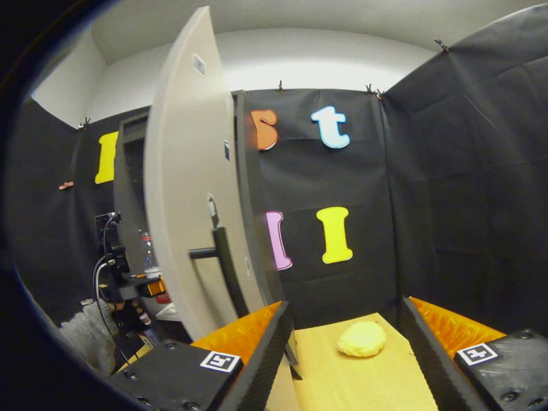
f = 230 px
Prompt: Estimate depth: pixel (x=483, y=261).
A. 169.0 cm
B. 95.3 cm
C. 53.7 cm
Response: C

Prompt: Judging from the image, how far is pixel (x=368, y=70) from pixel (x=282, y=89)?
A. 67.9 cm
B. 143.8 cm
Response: A

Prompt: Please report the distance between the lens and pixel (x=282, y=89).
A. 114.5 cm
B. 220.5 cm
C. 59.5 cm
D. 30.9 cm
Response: A

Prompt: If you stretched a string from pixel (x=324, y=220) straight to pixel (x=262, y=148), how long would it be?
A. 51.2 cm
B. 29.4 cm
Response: A

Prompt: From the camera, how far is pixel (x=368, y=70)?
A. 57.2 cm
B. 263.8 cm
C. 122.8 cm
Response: C

